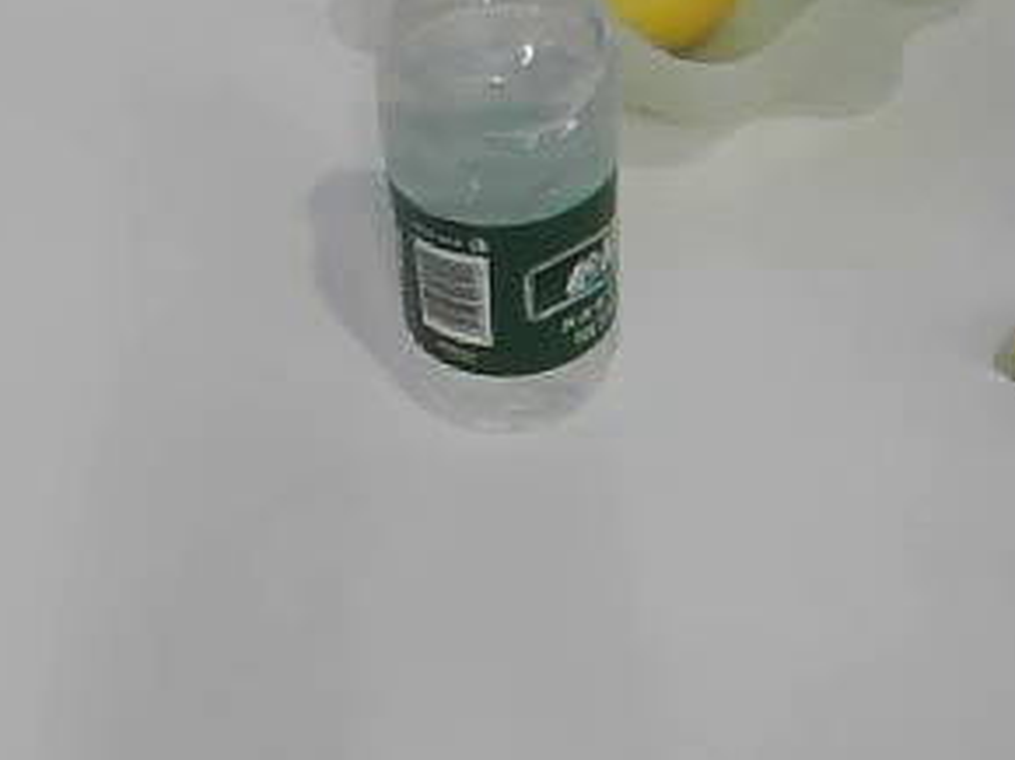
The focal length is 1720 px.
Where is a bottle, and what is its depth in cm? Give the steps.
Pixel: (502, 68)
Edges: (379, 92), (617, 92)
Span in pixels = 617 − 379 = 238 px
Physical span ≈ 5.7 cm
Distance = focal length × physical span / span in pixels = 1720 × 5.7 / 238 = 41.2 cm
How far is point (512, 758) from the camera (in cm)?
40.7
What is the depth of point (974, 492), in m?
0.456
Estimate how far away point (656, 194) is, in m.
0.539
